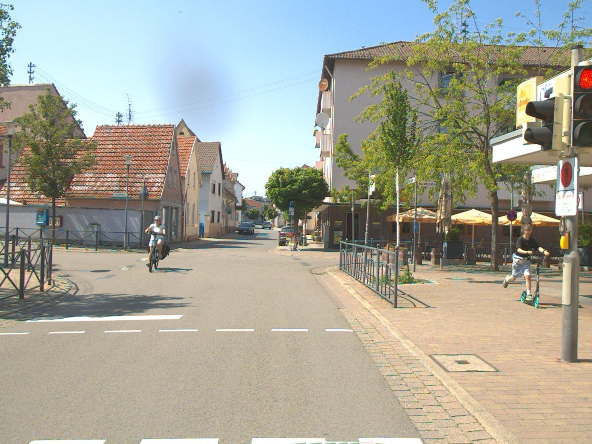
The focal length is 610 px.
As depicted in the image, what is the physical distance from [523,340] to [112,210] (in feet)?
95.9

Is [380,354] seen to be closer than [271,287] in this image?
Yes

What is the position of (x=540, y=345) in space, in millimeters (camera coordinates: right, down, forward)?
(2910, 1399, 7159)

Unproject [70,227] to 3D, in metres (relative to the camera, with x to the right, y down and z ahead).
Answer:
(-12.71, 0.27, 34.34)

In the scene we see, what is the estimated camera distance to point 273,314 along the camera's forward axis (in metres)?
9.93

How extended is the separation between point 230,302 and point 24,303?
378 centimetres

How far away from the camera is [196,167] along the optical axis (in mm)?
49391

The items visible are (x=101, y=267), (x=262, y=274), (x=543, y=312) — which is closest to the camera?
(x=543, y=312)

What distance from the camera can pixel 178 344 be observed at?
7351 millimetres

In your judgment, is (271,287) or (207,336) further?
(271,287)

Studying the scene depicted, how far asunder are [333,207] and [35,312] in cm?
3058

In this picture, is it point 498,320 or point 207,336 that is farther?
point 498,320

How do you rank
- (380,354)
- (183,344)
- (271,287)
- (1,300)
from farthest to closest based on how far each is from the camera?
(271,287)
(1,300)
(183,344)
(380,354)

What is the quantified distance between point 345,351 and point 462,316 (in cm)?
317

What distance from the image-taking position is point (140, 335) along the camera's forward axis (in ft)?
26.2

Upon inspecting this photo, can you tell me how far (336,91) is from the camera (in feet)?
133

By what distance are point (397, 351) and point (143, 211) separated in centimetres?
2803

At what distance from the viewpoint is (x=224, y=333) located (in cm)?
811

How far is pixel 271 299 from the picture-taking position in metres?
12.1

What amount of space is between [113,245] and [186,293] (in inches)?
854

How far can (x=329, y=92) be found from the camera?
1630 inches

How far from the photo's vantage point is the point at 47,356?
6832 mm

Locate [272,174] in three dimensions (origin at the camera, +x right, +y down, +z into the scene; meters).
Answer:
(-1.49, -2.87, 38.76)
